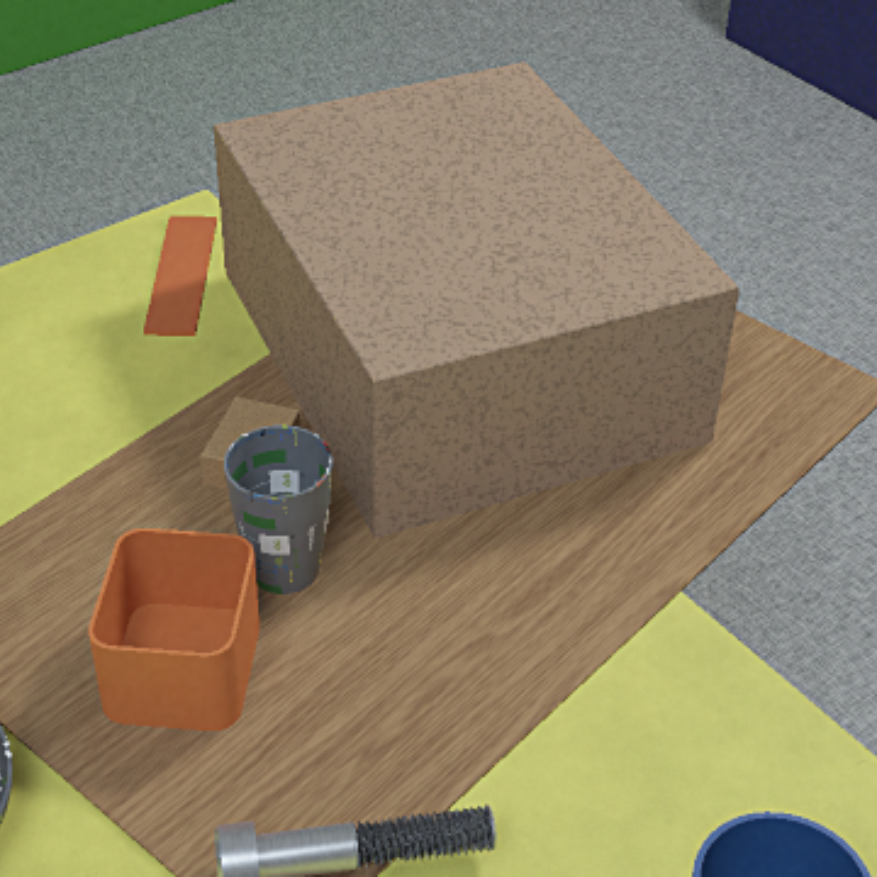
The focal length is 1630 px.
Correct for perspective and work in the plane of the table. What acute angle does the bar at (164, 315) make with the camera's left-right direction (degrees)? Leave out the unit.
90
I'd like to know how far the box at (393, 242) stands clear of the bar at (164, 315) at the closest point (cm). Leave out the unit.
1.1
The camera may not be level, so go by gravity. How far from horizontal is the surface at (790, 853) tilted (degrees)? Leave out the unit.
88
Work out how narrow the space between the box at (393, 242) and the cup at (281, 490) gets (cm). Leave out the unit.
2.4
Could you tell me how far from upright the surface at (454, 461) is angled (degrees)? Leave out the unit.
0
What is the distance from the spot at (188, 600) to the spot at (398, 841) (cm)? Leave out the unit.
18.1
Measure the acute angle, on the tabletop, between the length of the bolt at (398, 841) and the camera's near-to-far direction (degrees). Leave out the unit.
79
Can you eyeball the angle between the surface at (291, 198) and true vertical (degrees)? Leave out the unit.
90
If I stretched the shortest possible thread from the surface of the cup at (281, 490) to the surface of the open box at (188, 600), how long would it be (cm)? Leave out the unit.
0.9
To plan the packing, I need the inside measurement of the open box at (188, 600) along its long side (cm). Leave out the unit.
7.1
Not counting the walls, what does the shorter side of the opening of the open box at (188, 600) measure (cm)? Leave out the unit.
6.2
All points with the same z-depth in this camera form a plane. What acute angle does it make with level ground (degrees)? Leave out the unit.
48
